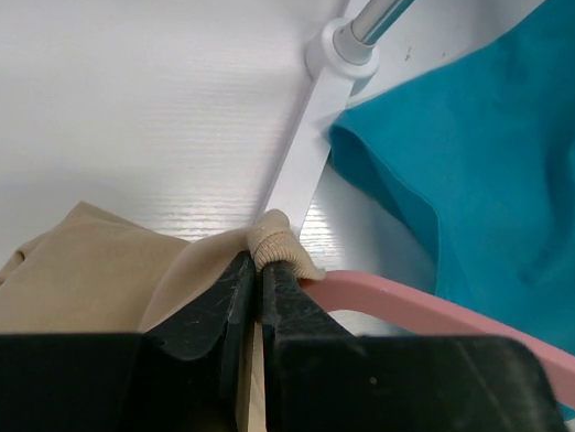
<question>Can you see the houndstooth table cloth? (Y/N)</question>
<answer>N</answer>
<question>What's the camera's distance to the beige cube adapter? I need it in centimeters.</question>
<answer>No beige cube adapter in view</answer>
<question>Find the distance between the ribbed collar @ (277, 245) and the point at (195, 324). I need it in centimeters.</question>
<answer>5.4</answer>
